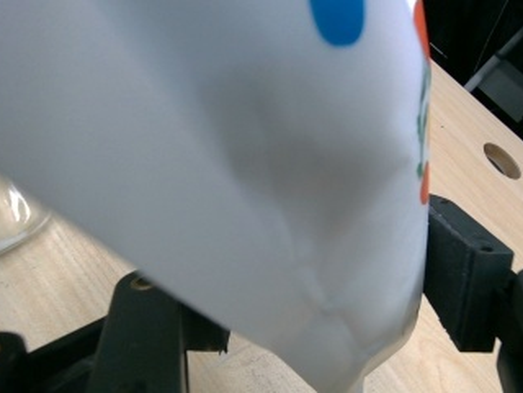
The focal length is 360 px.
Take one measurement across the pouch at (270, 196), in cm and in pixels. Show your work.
Real size ~ 6.4 cm
Opposite edges: (36, 196), (419, 196)
Size in pixels = 419 - 36 = 383 px
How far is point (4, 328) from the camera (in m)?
0.132
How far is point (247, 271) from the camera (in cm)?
6.1
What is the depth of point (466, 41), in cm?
165.9
